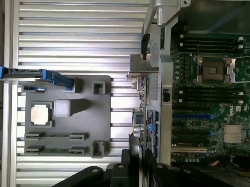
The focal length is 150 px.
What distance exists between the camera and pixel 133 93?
0.41 metres

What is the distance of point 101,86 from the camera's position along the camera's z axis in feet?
1.26

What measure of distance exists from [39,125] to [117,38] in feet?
0.99

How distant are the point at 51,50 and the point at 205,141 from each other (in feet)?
1.51

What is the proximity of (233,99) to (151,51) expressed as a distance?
247 mm

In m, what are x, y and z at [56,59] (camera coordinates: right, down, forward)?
(-0.180, -0.095, 0.405)

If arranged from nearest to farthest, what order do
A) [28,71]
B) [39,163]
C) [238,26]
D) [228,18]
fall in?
[28,71] → [228,18] → [238,26] → [39,163]

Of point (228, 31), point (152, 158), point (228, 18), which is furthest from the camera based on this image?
point (228, 31)

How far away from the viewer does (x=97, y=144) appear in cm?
38.3

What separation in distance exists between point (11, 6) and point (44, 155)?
40.5 cm

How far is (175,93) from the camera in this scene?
15.01 inches

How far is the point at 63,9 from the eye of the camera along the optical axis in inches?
15.99

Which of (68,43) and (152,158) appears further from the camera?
(68,43)

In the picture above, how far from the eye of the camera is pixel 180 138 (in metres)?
0.38

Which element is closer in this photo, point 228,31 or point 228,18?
point 228,18

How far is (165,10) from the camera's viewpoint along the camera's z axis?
9.34 inches

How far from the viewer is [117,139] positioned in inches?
15.85

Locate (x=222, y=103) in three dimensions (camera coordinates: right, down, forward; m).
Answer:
(0.247, 0.020, 0.384)

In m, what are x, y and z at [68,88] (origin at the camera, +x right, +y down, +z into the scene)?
(-0.136, -0.015, 0.370)

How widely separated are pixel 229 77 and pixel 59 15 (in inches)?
18.30

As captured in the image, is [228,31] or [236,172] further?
[228,31]

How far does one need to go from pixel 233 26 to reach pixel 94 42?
33.3 centimetres

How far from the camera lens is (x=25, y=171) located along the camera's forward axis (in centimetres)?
39.9
